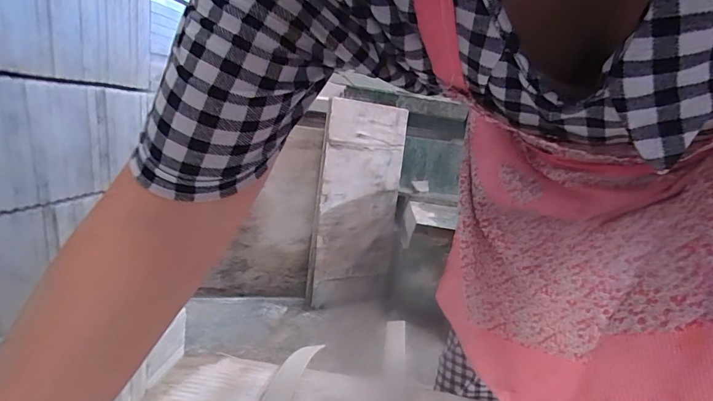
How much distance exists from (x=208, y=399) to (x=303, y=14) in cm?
56.2

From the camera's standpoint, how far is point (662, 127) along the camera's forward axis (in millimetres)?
185

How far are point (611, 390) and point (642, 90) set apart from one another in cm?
26.8

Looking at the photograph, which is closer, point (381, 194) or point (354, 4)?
point (354, 4)

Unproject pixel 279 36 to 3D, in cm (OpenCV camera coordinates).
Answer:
(-3.9, -8.2, 21.2)

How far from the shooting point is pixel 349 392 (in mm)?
631

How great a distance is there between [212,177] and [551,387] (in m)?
0.403

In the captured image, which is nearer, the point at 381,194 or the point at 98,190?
the point at 98,190

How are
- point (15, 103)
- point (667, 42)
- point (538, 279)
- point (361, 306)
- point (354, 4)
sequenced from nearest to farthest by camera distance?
point (667, 42) → point (354, 4) → point (15, 103) → point (538, 279) → point (361, 306)

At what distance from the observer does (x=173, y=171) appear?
0.232 m

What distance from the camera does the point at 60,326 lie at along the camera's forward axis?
22.8cm

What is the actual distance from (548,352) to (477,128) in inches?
10.06

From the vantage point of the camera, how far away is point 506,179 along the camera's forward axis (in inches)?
18.15

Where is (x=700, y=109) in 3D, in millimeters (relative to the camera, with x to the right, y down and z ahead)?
(143, -38, 176)

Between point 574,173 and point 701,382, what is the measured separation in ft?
0.632

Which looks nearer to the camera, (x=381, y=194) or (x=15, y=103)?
(x=15, y=103)

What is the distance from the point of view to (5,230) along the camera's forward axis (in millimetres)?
326

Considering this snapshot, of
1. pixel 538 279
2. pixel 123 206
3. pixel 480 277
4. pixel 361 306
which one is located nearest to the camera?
pixel 123 206

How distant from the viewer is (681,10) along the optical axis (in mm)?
155

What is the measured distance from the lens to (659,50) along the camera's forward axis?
0.165m

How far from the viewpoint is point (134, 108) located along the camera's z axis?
1.418 feet

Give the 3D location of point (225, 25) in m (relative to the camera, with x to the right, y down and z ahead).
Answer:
(-0.064, -0.086, 0.208)

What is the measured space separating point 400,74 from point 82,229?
0.697 ft
